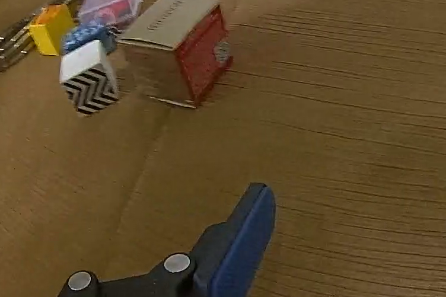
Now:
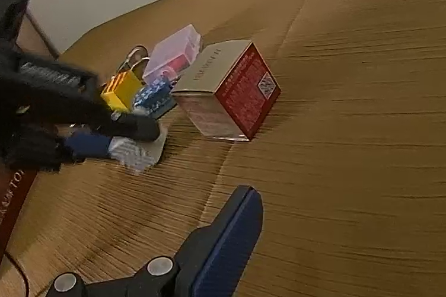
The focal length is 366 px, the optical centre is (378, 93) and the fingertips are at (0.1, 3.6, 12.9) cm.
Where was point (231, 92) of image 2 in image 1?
[189, 51]
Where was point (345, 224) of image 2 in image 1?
[303, 214]
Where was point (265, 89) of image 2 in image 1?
[220, 55]
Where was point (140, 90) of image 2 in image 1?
[74, 29]
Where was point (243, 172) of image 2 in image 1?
[187, 143]
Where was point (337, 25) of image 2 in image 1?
[298, 3]
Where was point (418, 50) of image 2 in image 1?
[385, 47]
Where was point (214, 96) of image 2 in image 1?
[172, 52]
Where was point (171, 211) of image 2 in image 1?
[98, 174]
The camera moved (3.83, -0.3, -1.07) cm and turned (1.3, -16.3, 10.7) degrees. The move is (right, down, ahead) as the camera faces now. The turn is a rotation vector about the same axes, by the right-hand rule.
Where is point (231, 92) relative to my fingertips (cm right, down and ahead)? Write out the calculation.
Same point in image 1: (189, 51)
Lens distortion: too large to triangulate
Estimated depth ≈ 21.0 cm
Right of the camera ≈ -8.9 cm
Down from the camera ≈ -0.1 cm
From the fingertips = (right, down, depth) − fingertips = (-8.9, -0.1, 21.0) − (0.1, 3.6, 12.9) = (-9.0, -3.7, 8.1) cm
Between the fingers? no
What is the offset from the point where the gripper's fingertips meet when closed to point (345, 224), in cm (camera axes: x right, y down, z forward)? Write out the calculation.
Same point in image 1: (303, 214)
Lens distortion: small
With the camera's turn undone = (303, 214) rotated by (-1.3, 16.3, -10.7) degrees = (432, 224)
Shift in x = 432 − 345 = 87 px
Pixels from centre = 432 − 378 = 54 px
Depth = (focal length × move right − pixels from centre × move ahead) ÷ shift = (366 × 3.83 − 54 × (-1.07)) ÷ 87 = (1401.78 − (-57.78)) ÷ 87 = 1459.56 ÷ 87 = 16.8 cm
Right of the camera ≈ -1.6 cm
Down from the camera ≈ 6.3 cm
From the fingertips = (right, down, depth) − fingertips = (-1.6, 6.3, 16.8) − (0.1, 3.6, 12.9) = (-1.7, 2.7, 3.9) cm
Between the fingers? no
